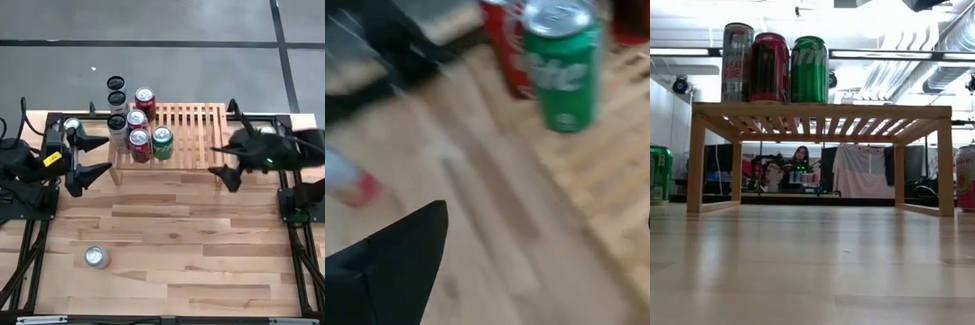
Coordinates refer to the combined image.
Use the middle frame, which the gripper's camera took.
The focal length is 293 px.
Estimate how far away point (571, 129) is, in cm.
30.5
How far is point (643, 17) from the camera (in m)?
0.318
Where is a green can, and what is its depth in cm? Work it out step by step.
Position in the image: (563, 67)
Opposite edges: (524, 66), (599, 66)
Span in pixels = 599 - 524 = 75 px
Physical span ≈ 6.2 cm
Distance from the camera = focal length * physical span / span in pixels = 293 * 6.2 / 75 = 24.2 cm
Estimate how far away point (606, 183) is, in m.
0.282
